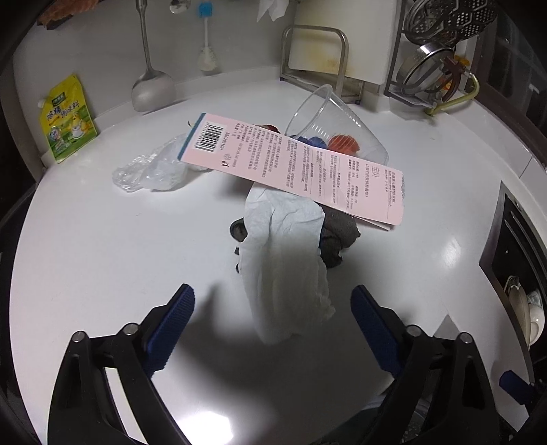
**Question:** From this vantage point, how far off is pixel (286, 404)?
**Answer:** Around 9.6cm.

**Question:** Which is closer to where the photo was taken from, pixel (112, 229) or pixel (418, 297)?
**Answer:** Pixel (418, 297).

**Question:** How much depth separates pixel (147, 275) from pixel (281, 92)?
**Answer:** Around 25.1cm.

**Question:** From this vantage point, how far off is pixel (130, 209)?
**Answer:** Around 18.2cm.

